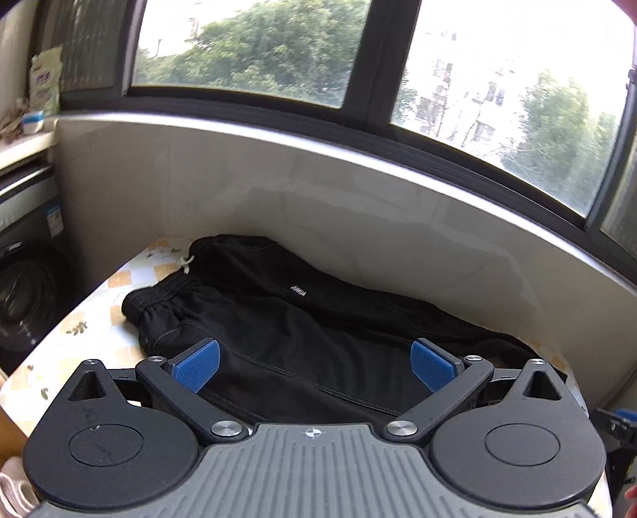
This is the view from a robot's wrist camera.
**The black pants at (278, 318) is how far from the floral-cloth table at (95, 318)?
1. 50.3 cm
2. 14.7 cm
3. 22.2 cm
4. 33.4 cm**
4.

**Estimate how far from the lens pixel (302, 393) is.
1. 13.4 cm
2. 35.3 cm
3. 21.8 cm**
2.

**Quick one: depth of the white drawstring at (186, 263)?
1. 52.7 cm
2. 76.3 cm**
1.

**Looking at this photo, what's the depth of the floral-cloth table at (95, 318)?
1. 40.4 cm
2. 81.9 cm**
1.

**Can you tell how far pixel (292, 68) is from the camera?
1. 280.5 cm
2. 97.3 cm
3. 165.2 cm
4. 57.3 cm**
4.

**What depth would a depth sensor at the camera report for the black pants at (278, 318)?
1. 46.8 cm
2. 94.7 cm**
1.

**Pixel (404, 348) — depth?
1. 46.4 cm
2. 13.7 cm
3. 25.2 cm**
1.

